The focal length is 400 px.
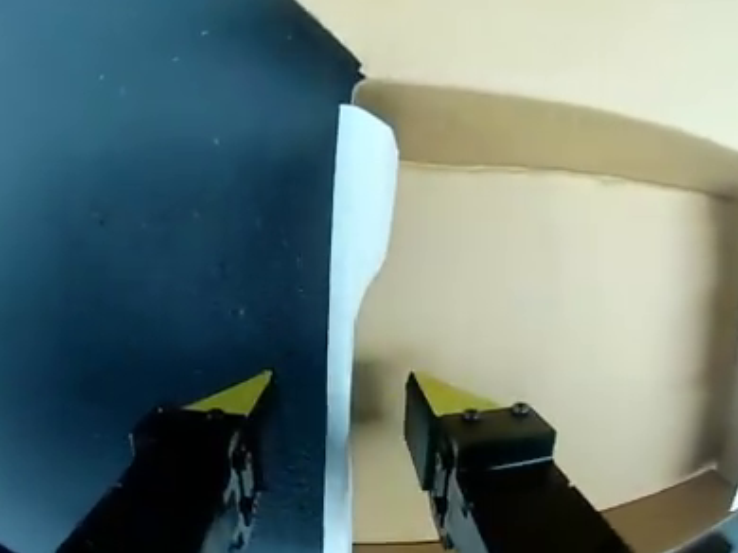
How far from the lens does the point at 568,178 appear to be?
5.04 inches

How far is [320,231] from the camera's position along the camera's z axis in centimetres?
12.4

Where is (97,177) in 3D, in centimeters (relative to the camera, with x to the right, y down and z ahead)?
(-10.2, -3.5, 12.1)

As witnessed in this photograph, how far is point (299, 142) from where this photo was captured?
0.124 meters

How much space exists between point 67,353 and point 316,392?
0.100 m

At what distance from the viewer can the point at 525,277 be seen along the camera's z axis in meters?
0.128

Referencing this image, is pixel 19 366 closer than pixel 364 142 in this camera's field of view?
No

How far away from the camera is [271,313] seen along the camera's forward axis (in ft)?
0.406

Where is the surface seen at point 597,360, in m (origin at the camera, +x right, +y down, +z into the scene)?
(0.086, 0.033, 0.130)

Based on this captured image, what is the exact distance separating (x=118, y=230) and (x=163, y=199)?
22 millimetres

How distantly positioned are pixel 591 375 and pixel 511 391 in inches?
1.34

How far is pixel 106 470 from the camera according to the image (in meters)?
0.122

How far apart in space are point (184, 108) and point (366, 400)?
0.391 ft

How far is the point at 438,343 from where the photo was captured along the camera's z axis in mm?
126

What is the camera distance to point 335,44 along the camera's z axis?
4.85 inches

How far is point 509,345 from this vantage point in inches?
5.03

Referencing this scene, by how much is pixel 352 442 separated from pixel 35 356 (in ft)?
0.437

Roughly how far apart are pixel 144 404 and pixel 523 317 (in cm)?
13.6

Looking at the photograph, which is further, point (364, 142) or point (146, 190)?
point (146, 190)

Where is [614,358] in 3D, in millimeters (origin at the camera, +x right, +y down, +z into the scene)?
(94, 34, 131)
